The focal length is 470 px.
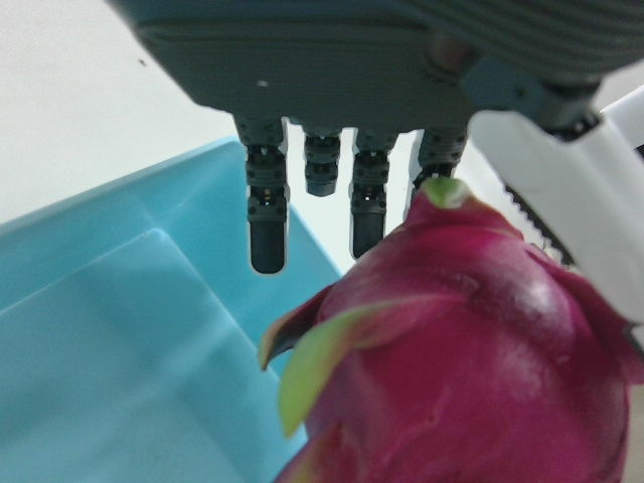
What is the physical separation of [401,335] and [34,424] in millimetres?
229

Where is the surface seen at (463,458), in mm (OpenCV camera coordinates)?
(24, 38, 80)

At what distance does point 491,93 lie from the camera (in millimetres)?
74

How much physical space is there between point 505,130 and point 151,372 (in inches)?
10.70

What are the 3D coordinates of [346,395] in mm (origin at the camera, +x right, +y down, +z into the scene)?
(5, 31, 93)

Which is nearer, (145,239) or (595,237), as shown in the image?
(595,237)

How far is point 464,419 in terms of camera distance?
0.267 ft

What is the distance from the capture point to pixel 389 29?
73mm

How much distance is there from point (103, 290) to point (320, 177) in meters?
0.171

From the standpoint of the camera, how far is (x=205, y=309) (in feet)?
1.115

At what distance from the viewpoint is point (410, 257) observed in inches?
4.07

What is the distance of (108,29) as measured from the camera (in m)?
0.401

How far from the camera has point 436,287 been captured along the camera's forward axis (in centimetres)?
9.5

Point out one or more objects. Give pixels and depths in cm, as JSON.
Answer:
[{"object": "dragon fruit", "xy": [473, 352], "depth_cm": 8.7}]

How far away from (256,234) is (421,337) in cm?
10.5

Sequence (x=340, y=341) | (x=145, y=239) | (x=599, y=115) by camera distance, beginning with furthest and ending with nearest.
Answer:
(x=145, y=239)
(x=340, y=341)
(x=599, y=115)

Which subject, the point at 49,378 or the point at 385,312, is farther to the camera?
the point at 49,378

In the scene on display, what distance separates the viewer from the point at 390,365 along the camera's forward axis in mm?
89
